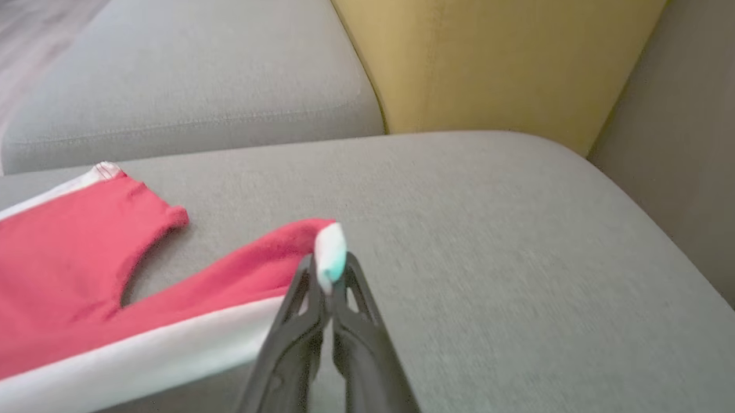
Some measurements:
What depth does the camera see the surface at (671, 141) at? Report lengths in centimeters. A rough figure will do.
I'd say 53 cm.

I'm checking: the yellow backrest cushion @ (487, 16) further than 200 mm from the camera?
Yes

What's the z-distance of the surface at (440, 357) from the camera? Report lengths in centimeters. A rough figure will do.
Its depth is about 23 cm.

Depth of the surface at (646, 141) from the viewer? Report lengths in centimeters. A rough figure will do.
The surface at (646, 141) sits about 55 cm away.

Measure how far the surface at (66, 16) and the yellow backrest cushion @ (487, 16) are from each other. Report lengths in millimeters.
About 2483 mm apart.

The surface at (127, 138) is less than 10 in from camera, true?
No

